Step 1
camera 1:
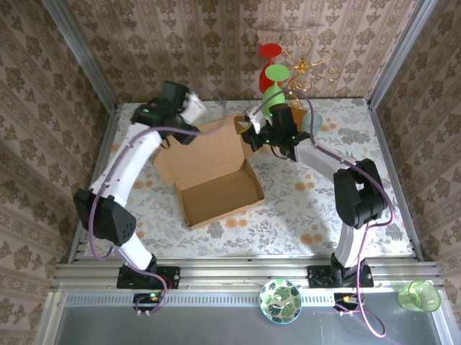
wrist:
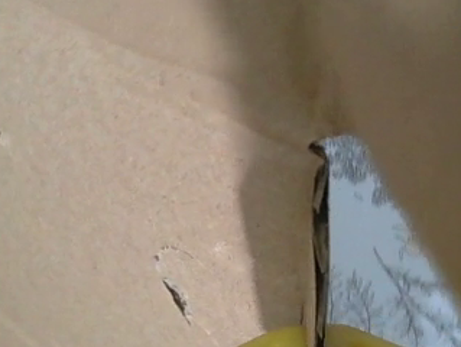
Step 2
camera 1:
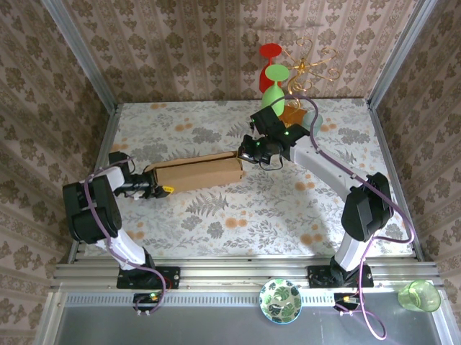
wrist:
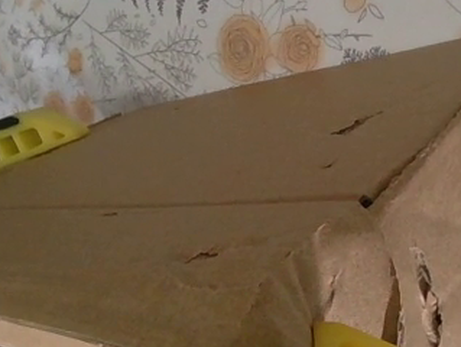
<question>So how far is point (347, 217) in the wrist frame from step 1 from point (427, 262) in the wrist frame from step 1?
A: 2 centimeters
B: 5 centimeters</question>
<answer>B</answer>
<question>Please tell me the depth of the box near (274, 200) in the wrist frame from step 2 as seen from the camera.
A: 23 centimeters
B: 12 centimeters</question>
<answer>B</answer>
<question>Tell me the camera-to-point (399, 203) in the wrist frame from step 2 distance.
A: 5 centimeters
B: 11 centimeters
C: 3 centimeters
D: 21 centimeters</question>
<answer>B</answer>
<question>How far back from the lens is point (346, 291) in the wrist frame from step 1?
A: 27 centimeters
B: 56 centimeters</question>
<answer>A</answer>
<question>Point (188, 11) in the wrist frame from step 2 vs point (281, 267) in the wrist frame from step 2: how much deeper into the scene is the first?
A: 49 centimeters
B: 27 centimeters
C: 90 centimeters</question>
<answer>B</answer>
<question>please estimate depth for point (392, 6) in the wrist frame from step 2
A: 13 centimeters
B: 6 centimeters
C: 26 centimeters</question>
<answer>C</answer>
